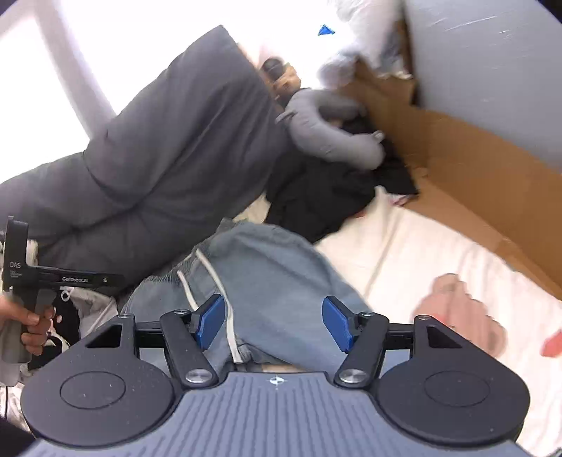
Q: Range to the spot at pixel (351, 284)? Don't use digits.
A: Forty-nine centimetres
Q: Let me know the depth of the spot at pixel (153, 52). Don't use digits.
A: Fifty centimetres
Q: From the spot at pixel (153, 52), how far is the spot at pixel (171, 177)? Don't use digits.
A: Thirty-five centimetres
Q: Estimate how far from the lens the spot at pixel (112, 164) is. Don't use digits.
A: Fifty-one centimetres
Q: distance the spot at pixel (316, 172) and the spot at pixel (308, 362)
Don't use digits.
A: Forty-one centimetres
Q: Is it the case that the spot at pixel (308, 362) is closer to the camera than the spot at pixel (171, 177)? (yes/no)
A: Yes
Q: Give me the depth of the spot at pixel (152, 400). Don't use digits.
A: Four centimetres
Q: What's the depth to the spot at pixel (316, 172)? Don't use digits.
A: Fifty-nine centimetres
